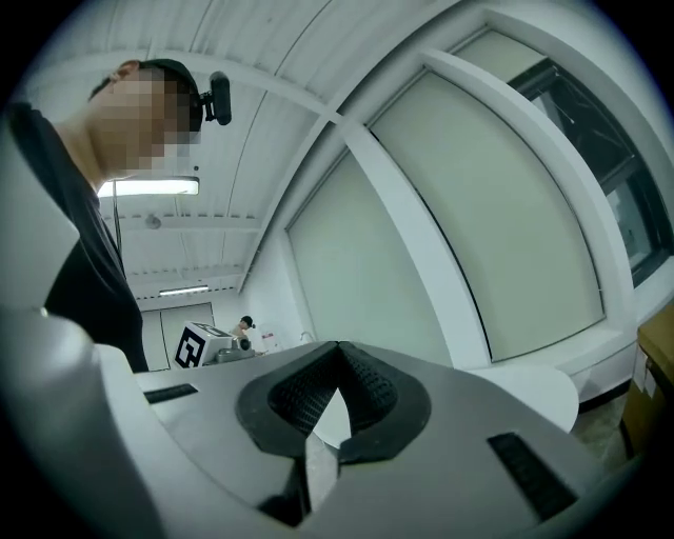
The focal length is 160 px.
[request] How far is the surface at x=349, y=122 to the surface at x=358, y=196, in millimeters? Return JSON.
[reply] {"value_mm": 739}
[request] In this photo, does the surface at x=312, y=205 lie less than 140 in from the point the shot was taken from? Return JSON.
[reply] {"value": true}
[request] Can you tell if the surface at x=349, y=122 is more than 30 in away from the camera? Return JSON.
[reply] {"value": true}
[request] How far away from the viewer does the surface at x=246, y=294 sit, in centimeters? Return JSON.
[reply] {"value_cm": 393.1}
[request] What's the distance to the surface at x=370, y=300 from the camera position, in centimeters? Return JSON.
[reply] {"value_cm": 138.3}
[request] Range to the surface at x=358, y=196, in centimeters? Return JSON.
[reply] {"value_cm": 140.7}
